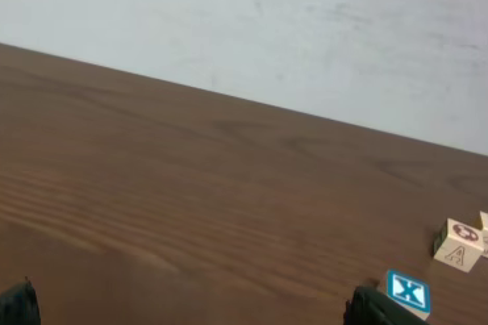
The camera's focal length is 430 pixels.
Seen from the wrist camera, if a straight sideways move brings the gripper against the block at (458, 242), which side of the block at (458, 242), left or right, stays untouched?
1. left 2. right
2. right
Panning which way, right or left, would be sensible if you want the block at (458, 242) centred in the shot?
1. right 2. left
1. right
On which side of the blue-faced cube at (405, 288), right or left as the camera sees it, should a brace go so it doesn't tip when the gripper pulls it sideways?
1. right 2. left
2. left
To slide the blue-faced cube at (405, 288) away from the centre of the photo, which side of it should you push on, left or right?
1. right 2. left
2. left
